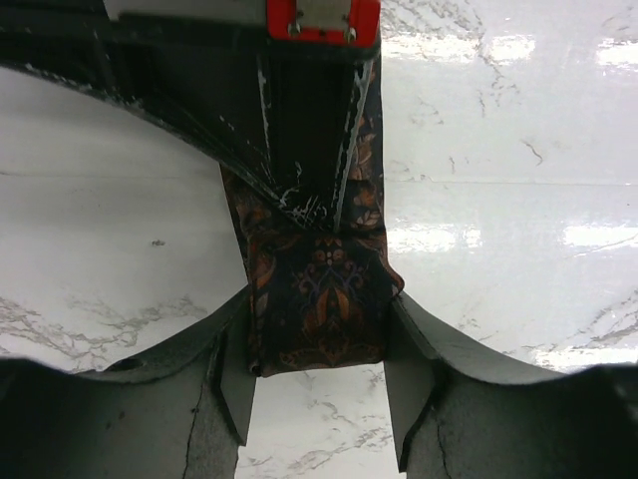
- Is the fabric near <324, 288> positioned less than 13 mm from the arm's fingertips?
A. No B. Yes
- A
